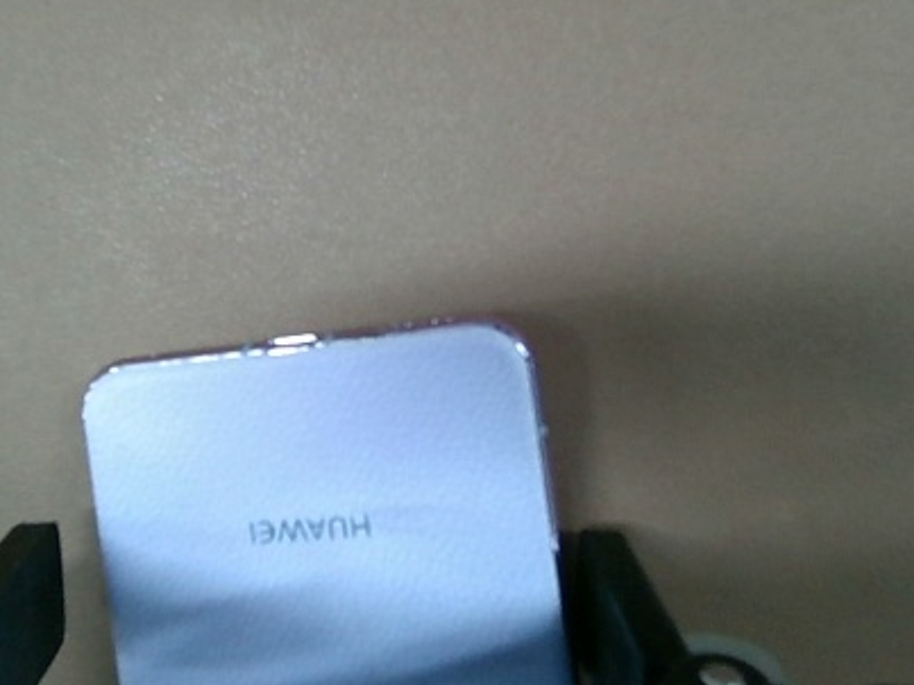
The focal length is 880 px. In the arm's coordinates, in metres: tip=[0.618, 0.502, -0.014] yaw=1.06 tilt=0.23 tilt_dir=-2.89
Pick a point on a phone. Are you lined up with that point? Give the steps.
Phone: pixel (327, 534)
Spot straight below the gripper: (328, 552)
Error right in the image: about 0.005 m
Error up in the image: about 0.010 m
Image right, in the arm's axes = (cos(yaw), sin(yaw)) = (cos(1.06), sin(1.06)) = (0.489, 0.872)
Image up, in the arm's axes = (-sin(yaw), cos(yaw)) = (-0.872, 0.489)
Move = error right * image right + error up * image up = 0.005 * (0.489, 0.872) + 0.010 * (-0.872, 0.489) = (-0.006, 0.009) m
Target = tip + move = (0.618, 0.502) + (-0.006, 0.009) = (0.612, 0.511) m
Distance to move = sqrt((-0.006)^2 + 0.009^2) = 0.011 m
Lined up (within 0.02 m)? 0.011 < 0.02, so yes
